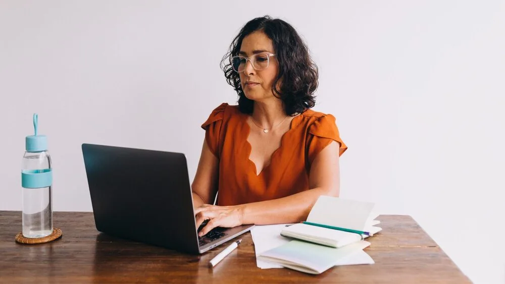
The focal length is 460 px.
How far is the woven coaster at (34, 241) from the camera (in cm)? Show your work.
Endpoints: (14, 240), (62, 233)
Real span ≈ 13.2 cm
Apparent span = √((62 − 14)² + (240 − 233)²) = 49 px
Depth = focal length × real span ÷ apparent span = 460 × 13.2 ÷ 49 = 123.9 cm
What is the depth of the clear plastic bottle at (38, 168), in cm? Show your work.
Endpoints: (35, 113), (37, 237)
Real span ≈ 34.5 cm
Apparent span = √((37 − 35)² + (237 − 113)²) = 124 px
Depth = focal length × real span ÷ apparent span = 460 × 34.5 ÷ 124 = 128.0 cm
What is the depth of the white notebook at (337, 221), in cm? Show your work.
Endpoints: (281, 234), (381, 229)
Real span ≈ 29.1 cm
Apparent span = √((381 − 281)² + (234 − 229)²) = 100 px
Depth = focal length × real span ÷ apparent span = 460 × 29.1 ÷ 100 = 133.9 cm
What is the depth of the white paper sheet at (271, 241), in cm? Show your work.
Endpoints: (270, 225), (270, 268)
Real span ≈ 12.2 cm
Apparent span = 268 − 225 = 43 px
Depth = focal length × real span ÷ apparent span = 460 × 12.2 ÷ 43 = 130.5 cm
